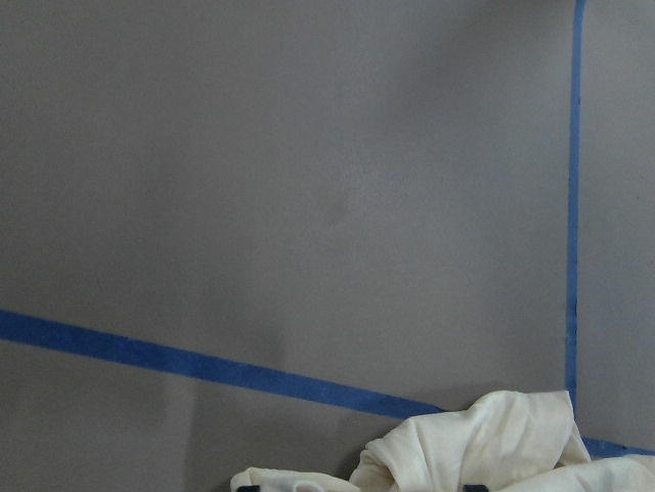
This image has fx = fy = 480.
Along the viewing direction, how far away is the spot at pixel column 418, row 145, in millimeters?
around 278mm
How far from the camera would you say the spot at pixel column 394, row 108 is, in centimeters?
around 27.5cm
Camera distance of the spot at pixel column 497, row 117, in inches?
around 12.3in
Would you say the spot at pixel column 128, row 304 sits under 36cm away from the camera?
yes
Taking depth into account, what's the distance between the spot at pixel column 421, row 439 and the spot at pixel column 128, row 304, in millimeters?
around 143mm
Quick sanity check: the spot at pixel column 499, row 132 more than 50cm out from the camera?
no
